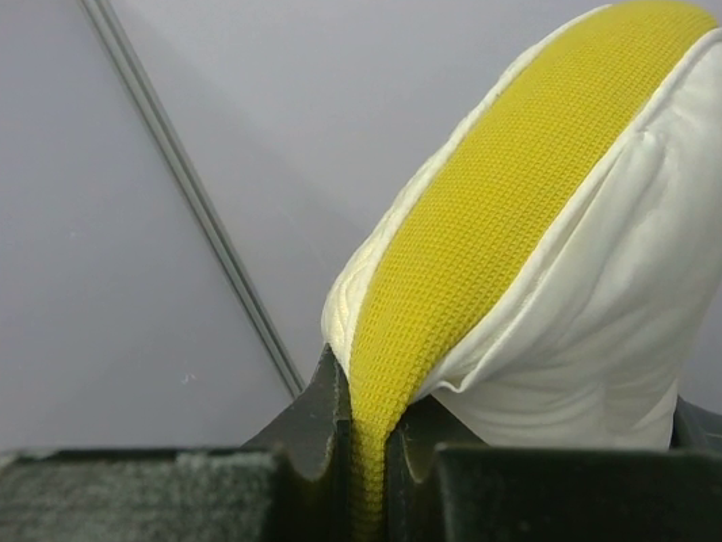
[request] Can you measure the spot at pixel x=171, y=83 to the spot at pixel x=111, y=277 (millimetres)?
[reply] Approx. 318 millimetres
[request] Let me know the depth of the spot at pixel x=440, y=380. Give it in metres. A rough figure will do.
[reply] Approx. 0.10 metres
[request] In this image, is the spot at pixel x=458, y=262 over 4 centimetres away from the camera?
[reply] Yes
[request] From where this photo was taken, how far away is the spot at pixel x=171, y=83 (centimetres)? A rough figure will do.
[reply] Approx. 85 centimetres
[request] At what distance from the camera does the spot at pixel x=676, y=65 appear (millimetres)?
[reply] Approx. 123 millimetres
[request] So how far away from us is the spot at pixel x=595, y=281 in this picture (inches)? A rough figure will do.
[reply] Approx. 5 inches
